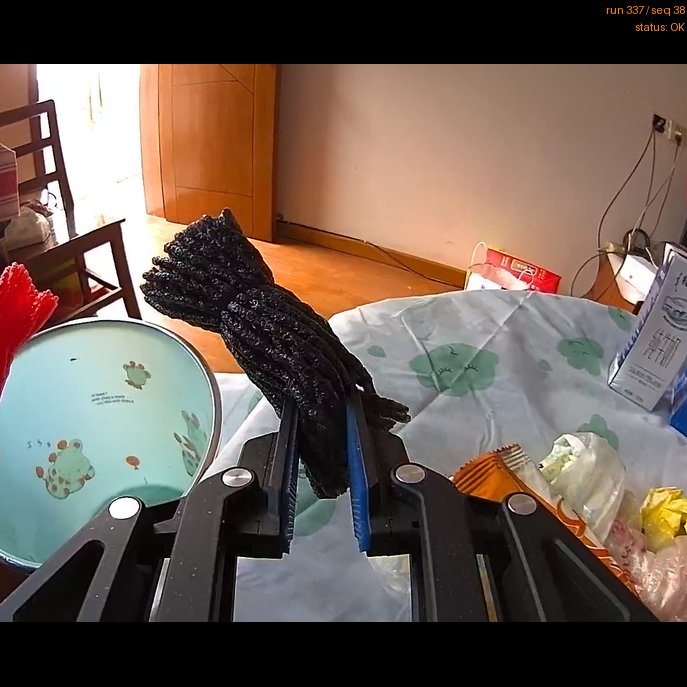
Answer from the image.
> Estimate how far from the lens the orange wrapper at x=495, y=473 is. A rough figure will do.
14 cm.
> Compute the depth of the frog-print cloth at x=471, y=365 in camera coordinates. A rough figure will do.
26 cm.
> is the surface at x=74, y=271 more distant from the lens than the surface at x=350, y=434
Yes.
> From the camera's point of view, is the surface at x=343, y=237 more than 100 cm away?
Yes.
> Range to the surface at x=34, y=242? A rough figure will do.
73 cm.
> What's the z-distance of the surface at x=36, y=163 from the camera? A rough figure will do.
110 cm.
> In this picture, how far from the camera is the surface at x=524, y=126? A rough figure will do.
119 cm.
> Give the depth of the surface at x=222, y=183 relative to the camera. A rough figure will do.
175 cm.
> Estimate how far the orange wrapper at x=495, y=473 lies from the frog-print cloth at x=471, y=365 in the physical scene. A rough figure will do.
13 cm.
